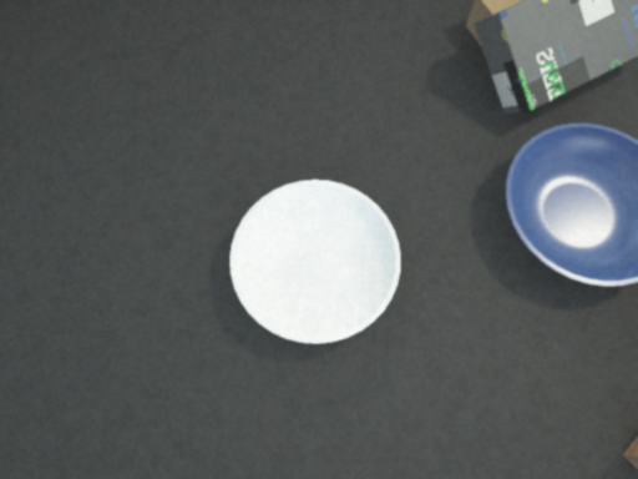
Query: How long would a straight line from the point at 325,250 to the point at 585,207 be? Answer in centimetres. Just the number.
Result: 20.5
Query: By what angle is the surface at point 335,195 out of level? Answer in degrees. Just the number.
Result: 55
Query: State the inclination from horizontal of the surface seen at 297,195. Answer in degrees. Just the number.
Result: 55
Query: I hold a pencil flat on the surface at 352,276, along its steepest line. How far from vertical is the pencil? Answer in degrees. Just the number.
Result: 88
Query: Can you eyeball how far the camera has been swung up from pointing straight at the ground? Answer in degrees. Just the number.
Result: 19
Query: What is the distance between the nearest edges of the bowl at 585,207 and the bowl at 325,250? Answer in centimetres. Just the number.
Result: 8.3
